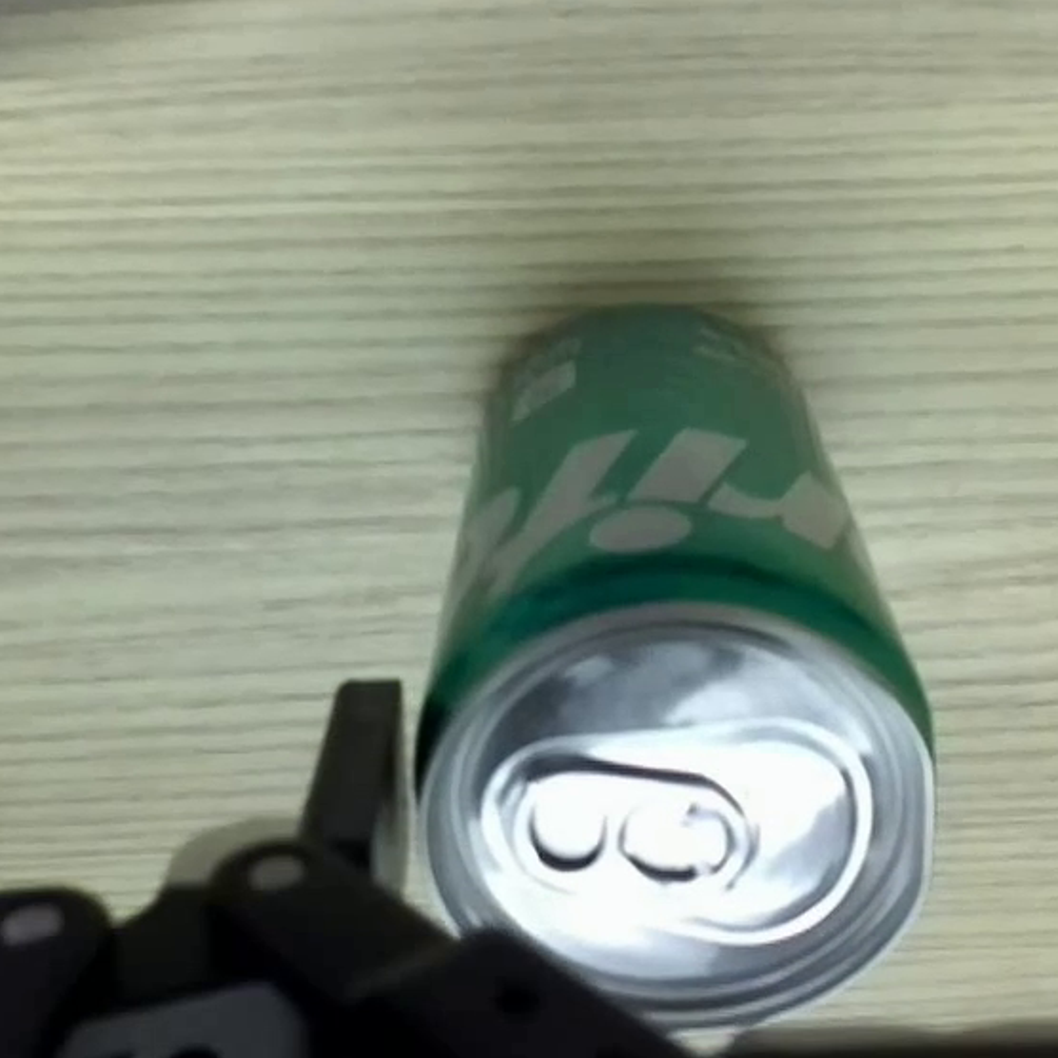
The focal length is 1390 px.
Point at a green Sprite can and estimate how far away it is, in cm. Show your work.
Position in the image: (680, 788)
Opposite edges: (430, 681), (905, 653)
Size in the image = sqrt((905 - 430)^2 + (681 - 653)^2) = 476 px
Real size ≈ 5.0 cm
Depth = focal length * real size / size in the image = 1390 * 5.0 / 476 = 14.6 cm
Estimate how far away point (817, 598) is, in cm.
14.0
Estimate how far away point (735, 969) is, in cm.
15.0
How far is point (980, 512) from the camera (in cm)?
23.9
